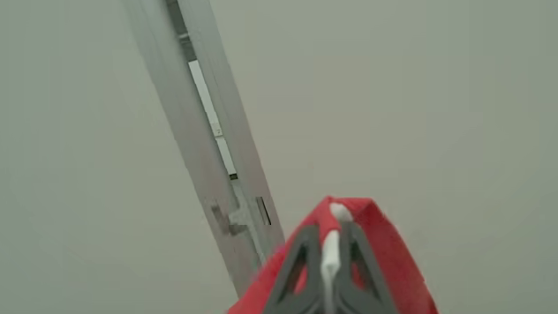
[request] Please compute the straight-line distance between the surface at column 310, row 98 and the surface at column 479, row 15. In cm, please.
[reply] 17.4
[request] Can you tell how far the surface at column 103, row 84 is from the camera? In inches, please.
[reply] 19.0
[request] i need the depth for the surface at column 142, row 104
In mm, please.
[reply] 480
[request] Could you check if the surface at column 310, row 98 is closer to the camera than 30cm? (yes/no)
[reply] no
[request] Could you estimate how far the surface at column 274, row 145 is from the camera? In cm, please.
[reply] 46.4
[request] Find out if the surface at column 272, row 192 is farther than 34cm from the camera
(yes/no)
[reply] yes
